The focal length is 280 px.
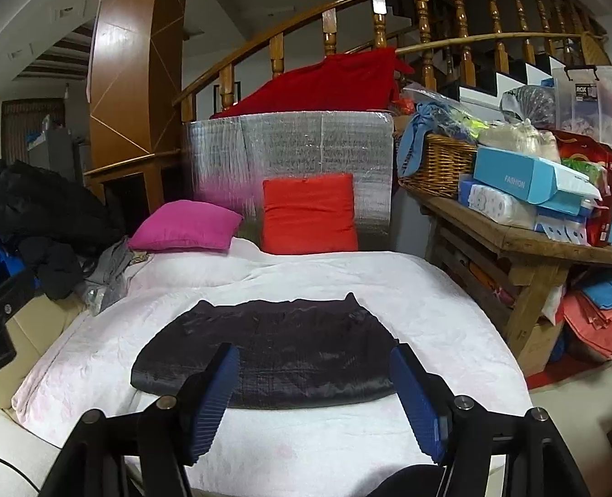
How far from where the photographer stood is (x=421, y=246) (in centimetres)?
136.5

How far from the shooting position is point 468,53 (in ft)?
3.473

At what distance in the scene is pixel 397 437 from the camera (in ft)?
1.196

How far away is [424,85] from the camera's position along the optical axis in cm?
117.2

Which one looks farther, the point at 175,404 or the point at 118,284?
the point at 118,284

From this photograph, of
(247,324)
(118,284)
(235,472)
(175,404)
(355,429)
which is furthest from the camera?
(118,284)

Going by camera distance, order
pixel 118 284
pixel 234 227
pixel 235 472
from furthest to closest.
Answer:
pixel 234 227 > pixel 118 284 > pixel 235 472

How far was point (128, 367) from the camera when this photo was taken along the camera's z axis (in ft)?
1.638

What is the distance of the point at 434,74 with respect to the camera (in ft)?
3.794

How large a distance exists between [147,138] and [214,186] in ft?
1.381

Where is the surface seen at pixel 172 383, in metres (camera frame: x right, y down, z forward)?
(-0.253, 0.247, 0.439)

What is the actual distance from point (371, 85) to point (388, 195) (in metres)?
0.540

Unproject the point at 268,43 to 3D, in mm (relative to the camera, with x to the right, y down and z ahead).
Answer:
(-193, -1058, 1153)

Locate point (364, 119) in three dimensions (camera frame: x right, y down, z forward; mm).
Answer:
(261, -585, 1155)

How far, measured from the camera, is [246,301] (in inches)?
30.15

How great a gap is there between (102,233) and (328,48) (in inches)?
51.74

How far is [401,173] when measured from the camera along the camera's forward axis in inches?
35.90

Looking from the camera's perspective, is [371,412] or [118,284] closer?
[371,412]

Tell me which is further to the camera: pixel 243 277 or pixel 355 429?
pixel 243 277

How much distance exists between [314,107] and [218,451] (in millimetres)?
1306

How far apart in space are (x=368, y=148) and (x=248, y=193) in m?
0.614

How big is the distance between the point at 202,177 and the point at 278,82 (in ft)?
1.951

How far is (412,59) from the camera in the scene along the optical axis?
1.178 metres
